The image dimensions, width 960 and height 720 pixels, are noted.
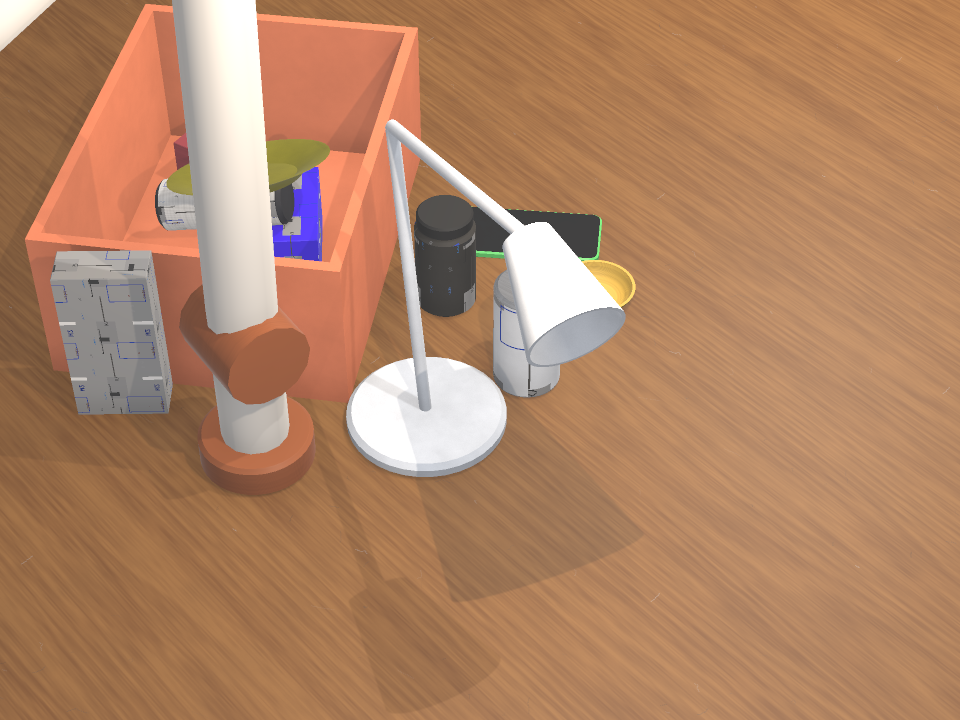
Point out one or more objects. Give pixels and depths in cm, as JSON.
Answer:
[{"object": "jar", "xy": [445, 255], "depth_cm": 186.4}]

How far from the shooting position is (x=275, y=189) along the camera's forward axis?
1831 millimetres

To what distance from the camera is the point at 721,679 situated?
5.249 ft

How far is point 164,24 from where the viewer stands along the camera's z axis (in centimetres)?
204.1

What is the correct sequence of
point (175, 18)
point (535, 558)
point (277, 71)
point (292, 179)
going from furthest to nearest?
point (277, 71) > point (292, 179) > point (535, 558) > point (175, 18)

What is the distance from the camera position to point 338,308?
175.4cm

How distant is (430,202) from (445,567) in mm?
391

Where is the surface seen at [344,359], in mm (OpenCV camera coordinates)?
(-130, 0, 1799)

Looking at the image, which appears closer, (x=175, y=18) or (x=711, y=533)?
(x=175, y=18)

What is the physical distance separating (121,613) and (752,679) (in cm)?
55.1

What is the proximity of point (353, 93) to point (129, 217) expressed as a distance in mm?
279

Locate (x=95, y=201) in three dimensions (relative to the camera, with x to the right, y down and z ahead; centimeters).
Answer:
(-39.0, -16.1, 190.9)

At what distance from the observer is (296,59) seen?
2046 mm

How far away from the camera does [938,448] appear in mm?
1795

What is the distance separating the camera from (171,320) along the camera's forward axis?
5.903 feet

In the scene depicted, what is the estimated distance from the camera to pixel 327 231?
2023 millimetres

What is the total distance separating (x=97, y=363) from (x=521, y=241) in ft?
1.844

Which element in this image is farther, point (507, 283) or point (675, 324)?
point (675, 324)
